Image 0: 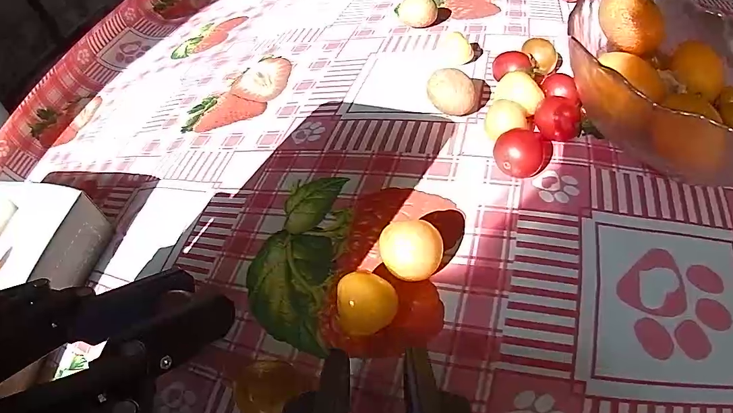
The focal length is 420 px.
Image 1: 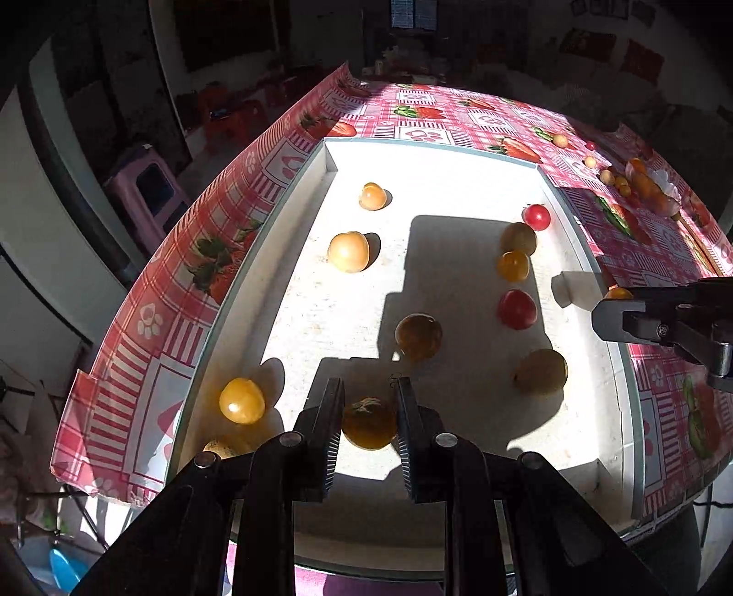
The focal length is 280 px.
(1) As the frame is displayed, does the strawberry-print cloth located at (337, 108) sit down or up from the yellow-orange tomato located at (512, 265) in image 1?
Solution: up
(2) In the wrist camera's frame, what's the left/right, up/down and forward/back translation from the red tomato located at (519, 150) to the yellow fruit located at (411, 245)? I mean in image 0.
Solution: left 4.4 centimetres / down 3.7 centimetres / back 1.4 centimetres
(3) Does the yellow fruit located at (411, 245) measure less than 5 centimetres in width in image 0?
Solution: yep
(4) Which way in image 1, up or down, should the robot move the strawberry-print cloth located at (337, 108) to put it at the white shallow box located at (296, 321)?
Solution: down
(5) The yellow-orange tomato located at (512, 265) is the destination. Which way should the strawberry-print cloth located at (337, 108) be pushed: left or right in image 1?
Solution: right
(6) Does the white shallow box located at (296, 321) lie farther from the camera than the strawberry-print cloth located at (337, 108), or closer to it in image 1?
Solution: closer
